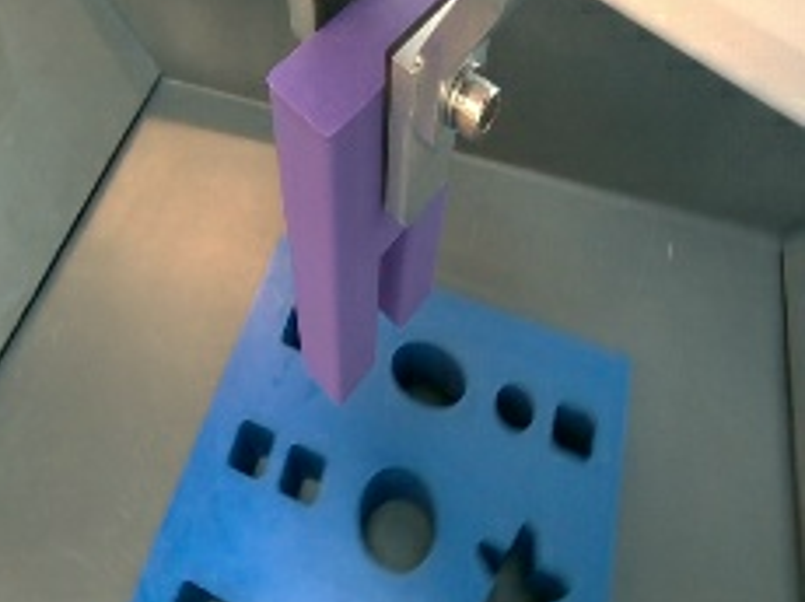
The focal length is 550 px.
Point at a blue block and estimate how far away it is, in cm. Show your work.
Location: (439, 537)
Endpoints: (183, 480), (615, 522)
Size in pixels = √((615 − 183)² + (522 − 480)²) = 434 px
Actual size ≈ 23.4 cm
Distance from the camera = focal length × actual size ÷ size in pixels = 550 × 23.4 ÷ 434 = 29.7 cm
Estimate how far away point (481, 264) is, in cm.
41.2
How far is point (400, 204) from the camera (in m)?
0.139
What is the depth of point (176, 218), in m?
0.456
